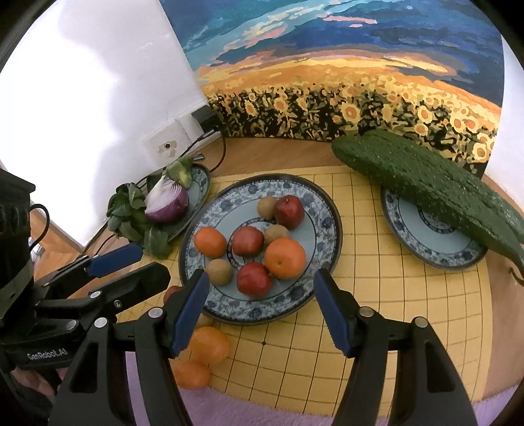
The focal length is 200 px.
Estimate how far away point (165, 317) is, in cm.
7.0
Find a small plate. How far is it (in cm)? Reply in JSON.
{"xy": [233, 209], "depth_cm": 25.2}
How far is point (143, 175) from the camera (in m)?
0.391
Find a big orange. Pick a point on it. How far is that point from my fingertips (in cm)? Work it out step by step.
Where the fingertips would meet: pixel (264, 274), depth ≈ 12.9 cm
Big orange: pixel (284, 256), depth ≈ 15.7 cm
Forward = object depth - fingertip depth = 15.7 - 12.9 = 2.8 cm
Right of the fingertips ≈ 1.6 cm
Down from the fingertips ≈ -0.7 cm
Distance = √(forward² + right² + down²) = √(2.8² + 1.6² + (-0.7)²) = 3.3 cm
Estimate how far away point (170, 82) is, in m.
0.301
